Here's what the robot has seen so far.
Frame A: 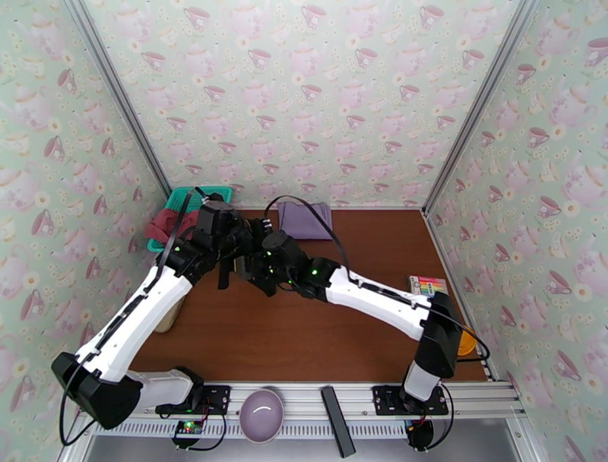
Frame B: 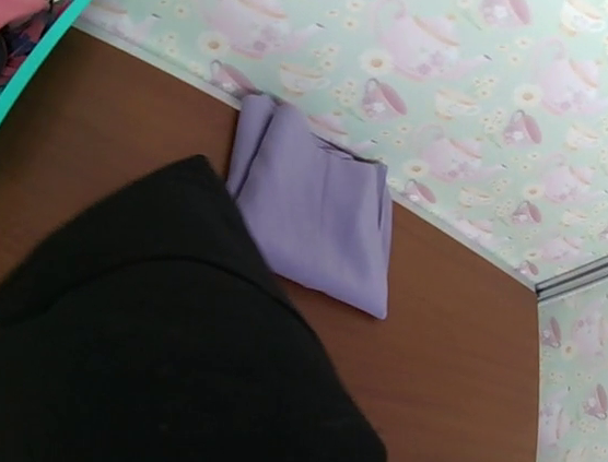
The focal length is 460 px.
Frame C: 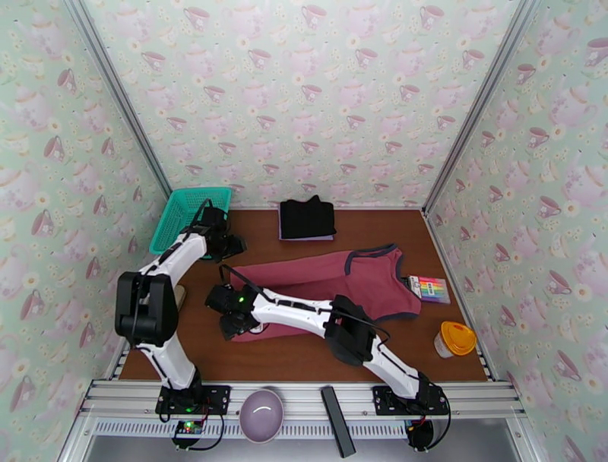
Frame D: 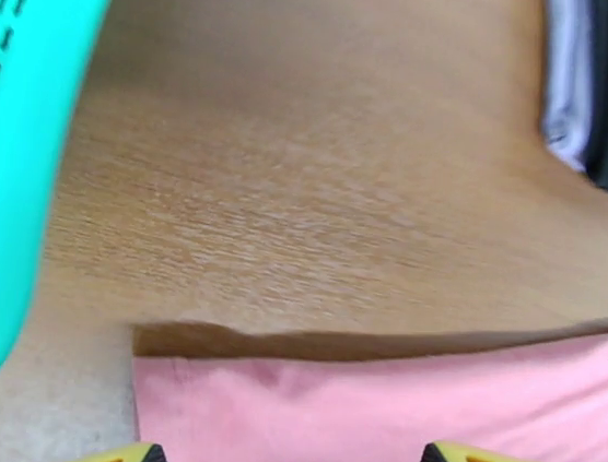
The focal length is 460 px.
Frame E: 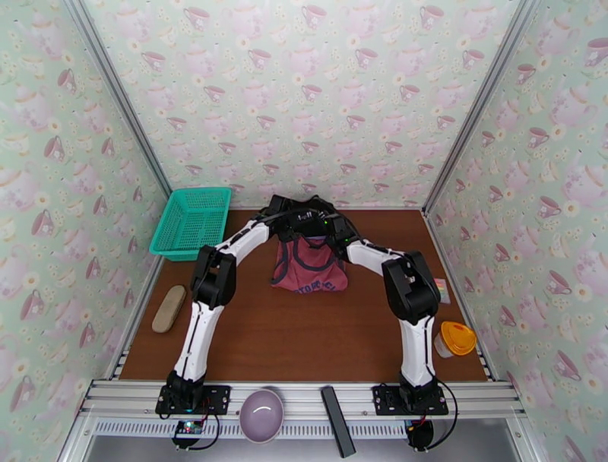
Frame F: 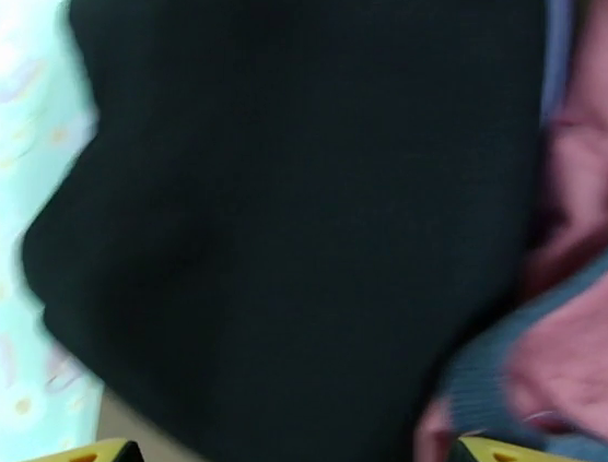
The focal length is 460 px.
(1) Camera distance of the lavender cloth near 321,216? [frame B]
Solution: 50.9 centimeters
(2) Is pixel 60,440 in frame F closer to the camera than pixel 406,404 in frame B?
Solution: yep
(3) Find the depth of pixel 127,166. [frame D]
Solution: 16.2 centimeters
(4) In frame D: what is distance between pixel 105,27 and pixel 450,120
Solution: 15.9 centimeters
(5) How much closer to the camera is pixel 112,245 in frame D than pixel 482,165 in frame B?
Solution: 44.2 centimeters
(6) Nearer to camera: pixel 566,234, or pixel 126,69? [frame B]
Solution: pixel 126,69
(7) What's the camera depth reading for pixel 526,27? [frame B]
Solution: 41.3 centimeters
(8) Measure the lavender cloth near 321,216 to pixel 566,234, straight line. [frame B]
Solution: 48.0 centimeters
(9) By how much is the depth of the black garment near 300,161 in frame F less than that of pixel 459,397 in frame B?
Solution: 44.5 centimeters
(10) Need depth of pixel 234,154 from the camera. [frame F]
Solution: 14.0 centimeters
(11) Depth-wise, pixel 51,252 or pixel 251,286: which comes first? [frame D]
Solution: pixel 51,252
